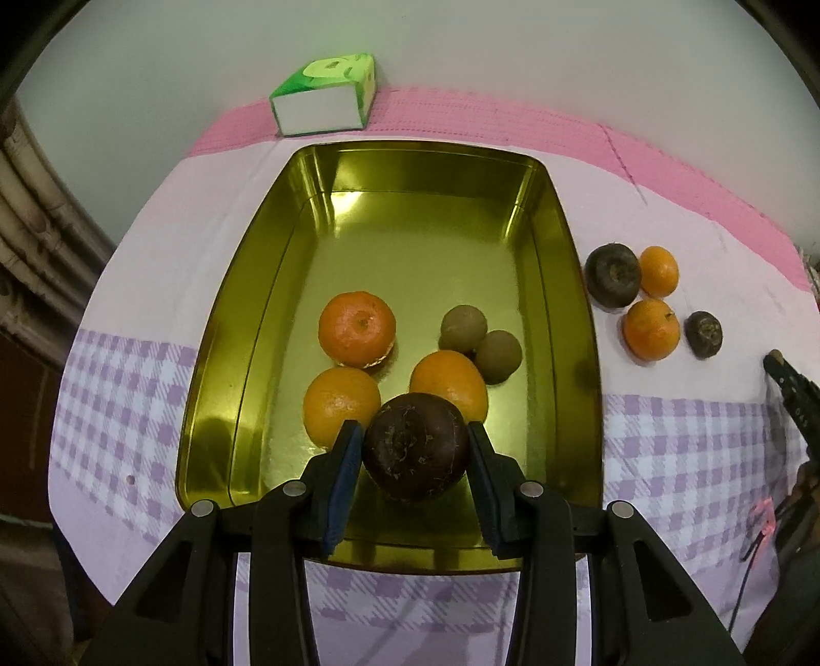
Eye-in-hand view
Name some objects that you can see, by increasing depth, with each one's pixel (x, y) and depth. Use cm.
small brown round fruit: [415, 447]; 10.1 cm
orange fruit: [337, 395]; 12.8 cm
orange fruit: [450, 375]; 13.3 cm
orange fruit: [356, 329]; 14.3 cm
orange fruit: [651, 330]; 14.8 cm
small brown round fruit: [499, 354]; 14.9 cm
small brown round fruit: [464, 327]; 15.4 cm
orange fruit: [659, 269]; 16.7 cm
small brown round fruit: [613, 271]; 16.8 cm
gold metal tray: [428, 229]; 20.5 cm
green tissue box: [332, 94]; 22.9 cm

